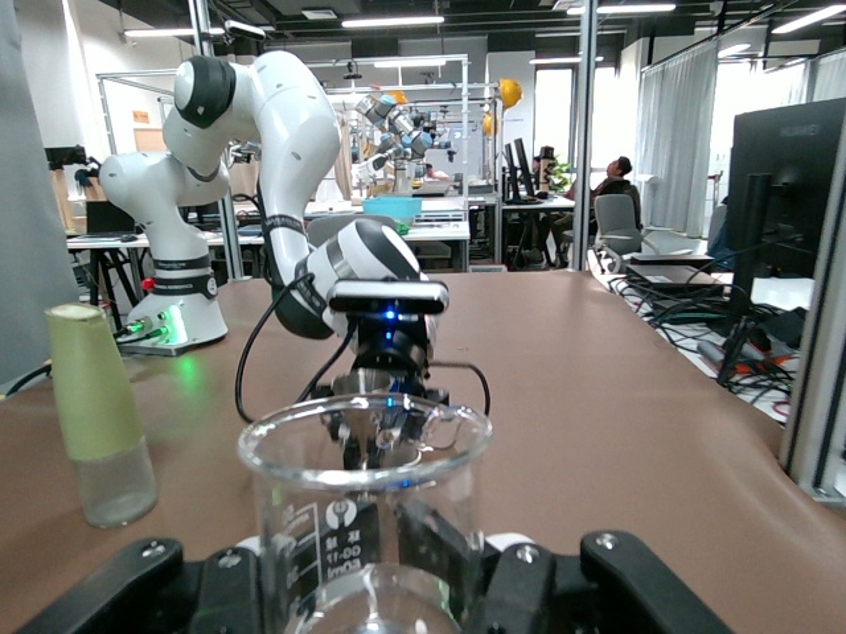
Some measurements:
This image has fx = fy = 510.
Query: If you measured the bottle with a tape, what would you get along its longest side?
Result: 24.0cm end to end.
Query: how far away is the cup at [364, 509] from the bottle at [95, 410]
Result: Estimated: 51.2cm.
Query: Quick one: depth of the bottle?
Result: Approximately 50.5cm.
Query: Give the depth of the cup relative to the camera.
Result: Roughly 10.5cm from the viewpoint.
